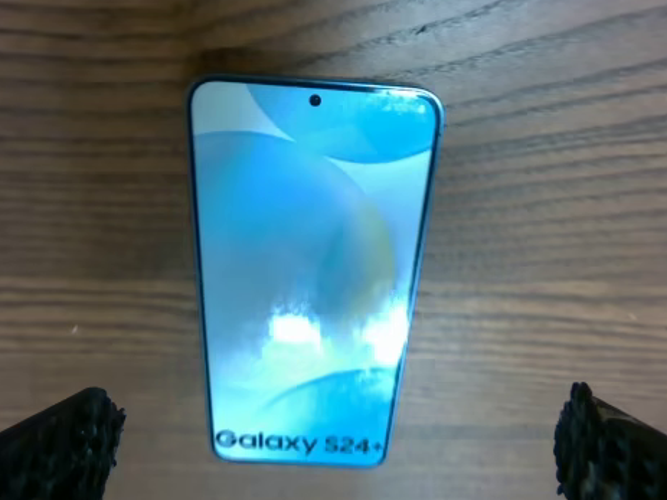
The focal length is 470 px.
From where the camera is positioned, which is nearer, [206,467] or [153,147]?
[153,147]

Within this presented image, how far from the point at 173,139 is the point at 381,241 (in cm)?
7.4

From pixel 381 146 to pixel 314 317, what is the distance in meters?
0.065

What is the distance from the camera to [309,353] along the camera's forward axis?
17.5 centimetres

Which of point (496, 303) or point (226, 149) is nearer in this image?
point (226, 149)

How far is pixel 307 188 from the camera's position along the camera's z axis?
146 millimetres

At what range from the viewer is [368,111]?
0.136 meters

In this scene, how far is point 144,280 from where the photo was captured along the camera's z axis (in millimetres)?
173

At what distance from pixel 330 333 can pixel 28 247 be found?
0.112 metres

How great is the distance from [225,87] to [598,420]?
122 millimetres

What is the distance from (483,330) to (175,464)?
15.2cm

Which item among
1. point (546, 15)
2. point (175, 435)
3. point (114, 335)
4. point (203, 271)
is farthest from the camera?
point (175, 435)

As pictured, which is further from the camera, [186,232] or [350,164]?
[186,232]

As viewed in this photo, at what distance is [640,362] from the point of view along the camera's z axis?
0.622 feet

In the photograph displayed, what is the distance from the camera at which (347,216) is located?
0.151 meters

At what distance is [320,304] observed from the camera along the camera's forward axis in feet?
0.541

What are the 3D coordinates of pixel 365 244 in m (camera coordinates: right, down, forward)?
(0.011, -0.002, 0.154)

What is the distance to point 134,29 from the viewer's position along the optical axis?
13.6 cm

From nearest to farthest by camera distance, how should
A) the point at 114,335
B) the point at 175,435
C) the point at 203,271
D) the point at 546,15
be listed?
1. the point at 546,15
2. the point at 203,271
3. the point at 114,335
4. the point at 175,435

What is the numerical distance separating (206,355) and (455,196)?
0.355 ft

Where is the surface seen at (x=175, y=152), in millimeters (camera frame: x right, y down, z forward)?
(-51, -32, 152)

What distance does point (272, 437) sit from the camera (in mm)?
194

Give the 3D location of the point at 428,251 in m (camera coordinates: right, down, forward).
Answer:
(0.034, 0.000, 0.167)
